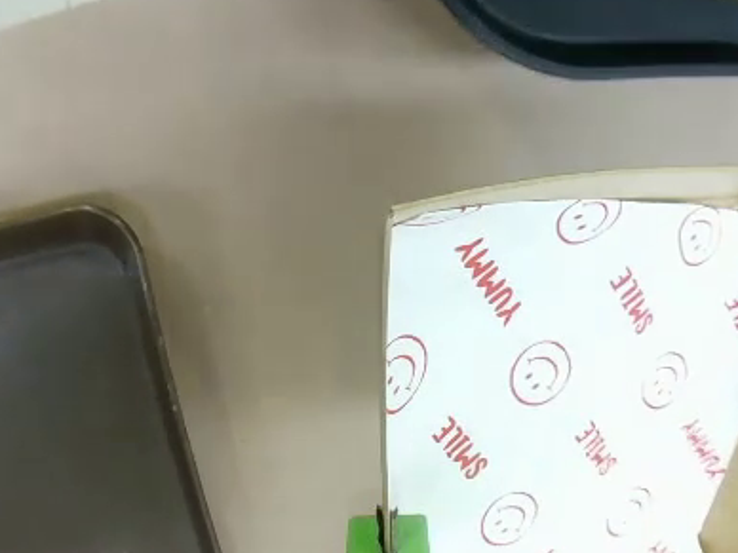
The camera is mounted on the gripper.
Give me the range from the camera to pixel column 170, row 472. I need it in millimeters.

about 367 millimetres

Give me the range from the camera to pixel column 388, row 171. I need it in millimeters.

about 348 millimetres

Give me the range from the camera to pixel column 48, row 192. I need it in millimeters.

about 336 millimetres

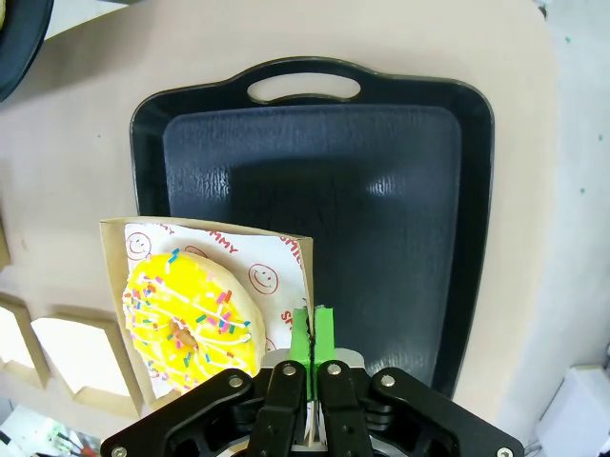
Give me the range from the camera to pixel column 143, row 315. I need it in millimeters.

about 175 millimetres

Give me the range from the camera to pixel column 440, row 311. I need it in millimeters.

about 299 millimetres

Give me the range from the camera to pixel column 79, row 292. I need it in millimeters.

about 345 millimetres

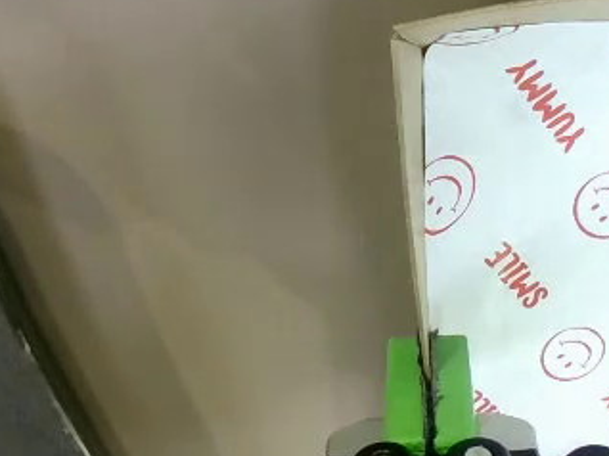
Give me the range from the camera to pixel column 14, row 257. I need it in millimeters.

about 173 millimetres

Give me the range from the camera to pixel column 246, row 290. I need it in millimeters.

about 171 millimetres

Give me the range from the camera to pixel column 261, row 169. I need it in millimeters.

about 158 millimetres

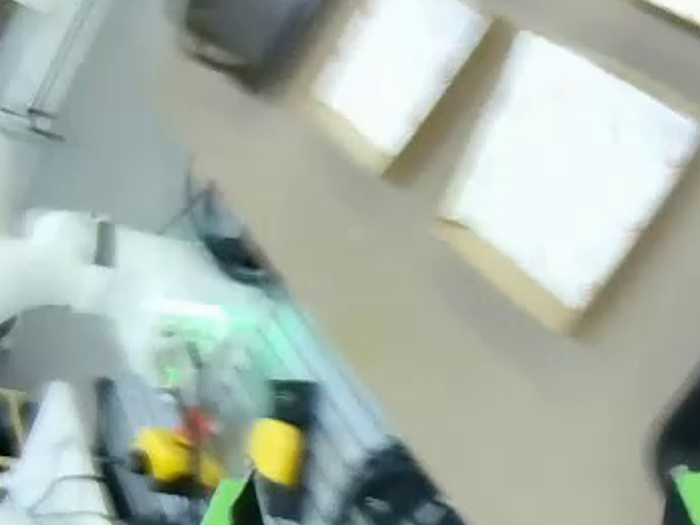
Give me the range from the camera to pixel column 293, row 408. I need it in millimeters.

about 780 millimetres

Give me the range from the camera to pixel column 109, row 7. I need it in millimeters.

about 3865 millimetres

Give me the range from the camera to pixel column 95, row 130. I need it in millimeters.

about 3476 millimetres

